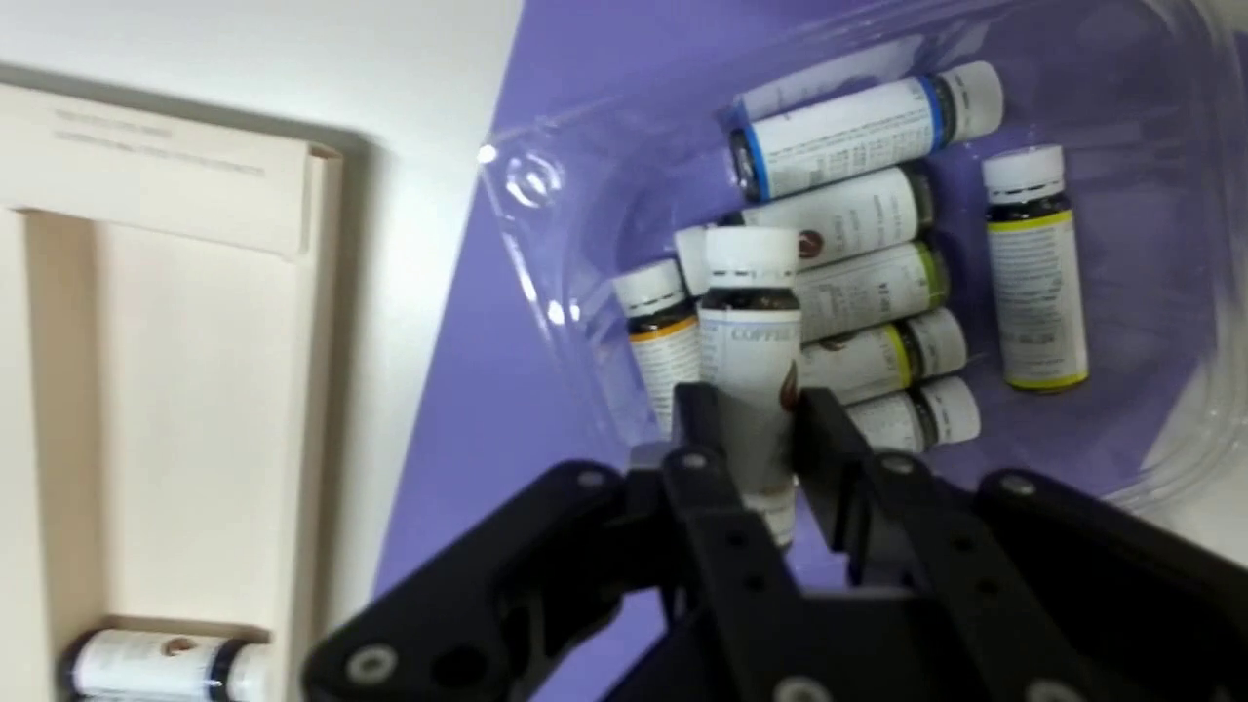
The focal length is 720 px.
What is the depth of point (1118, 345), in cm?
25.7
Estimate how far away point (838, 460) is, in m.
0.14
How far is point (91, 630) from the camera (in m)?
0.28
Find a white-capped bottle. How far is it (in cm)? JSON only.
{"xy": [873, 362], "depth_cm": 23.4}
